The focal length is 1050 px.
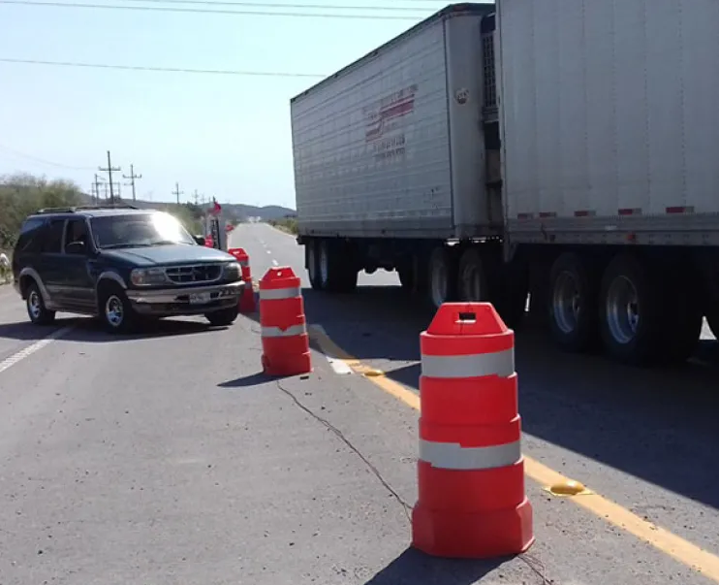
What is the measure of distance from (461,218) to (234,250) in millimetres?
8712

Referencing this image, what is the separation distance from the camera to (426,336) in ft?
15.9

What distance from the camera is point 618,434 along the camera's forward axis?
746cm

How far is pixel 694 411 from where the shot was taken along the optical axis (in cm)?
816

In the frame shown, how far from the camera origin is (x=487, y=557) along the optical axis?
190 inches

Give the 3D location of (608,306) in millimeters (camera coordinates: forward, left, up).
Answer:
(10836, -2562, -140)

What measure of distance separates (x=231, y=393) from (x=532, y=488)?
4.39 meters

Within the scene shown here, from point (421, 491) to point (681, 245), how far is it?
209 inches

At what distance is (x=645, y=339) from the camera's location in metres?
10.1

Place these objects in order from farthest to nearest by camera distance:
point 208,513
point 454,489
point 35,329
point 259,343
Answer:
point 35,329 → point 259,343 → point 208,513 → point 454,489

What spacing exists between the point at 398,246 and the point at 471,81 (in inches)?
181

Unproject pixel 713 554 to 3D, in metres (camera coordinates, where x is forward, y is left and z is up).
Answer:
(4.87, -1.64, -1.21)

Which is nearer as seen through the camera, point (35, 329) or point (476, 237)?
point (476, 237)

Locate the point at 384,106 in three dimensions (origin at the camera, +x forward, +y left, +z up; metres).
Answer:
(17.44, -0.41, 3.09)

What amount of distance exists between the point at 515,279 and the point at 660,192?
4.35 meters

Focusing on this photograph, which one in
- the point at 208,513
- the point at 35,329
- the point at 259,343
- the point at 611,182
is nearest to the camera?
the point at 208,513

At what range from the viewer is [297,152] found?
82.5 feet

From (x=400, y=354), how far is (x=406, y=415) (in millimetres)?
3660

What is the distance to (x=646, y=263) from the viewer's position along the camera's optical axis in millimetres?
10211

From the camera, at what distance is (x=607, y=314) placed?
1086 cm

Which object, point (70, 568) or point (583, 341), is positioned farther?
point (583, 341)

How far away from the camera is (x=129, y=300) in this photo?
15.0 m

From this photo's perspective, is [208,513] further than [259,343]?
No
